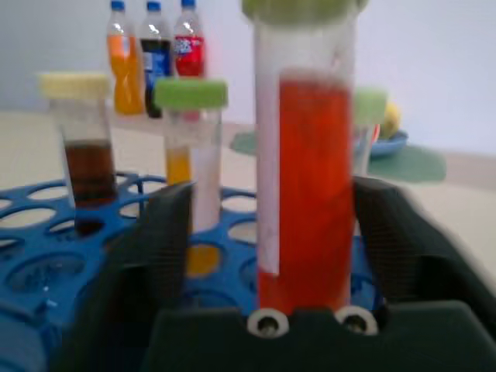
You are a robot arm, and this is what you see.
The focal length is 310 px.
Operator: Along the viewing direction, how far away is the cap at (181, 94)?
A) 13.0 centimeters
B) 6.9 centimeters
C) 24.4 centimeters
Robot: A)
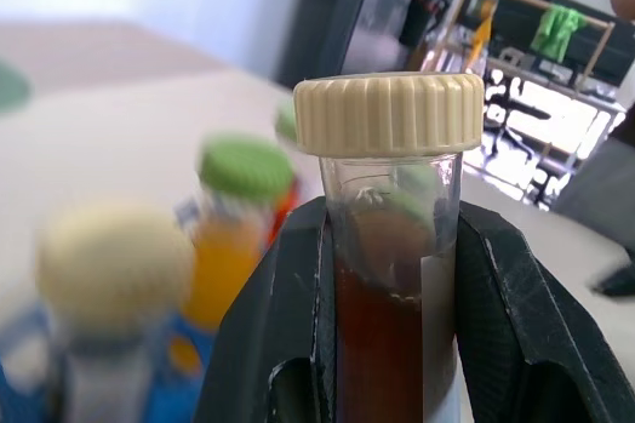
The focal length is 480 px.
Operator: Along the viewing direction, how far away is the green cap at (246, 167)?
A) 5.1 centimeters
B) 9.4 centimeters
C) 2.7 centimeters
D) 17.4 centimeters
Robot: D)
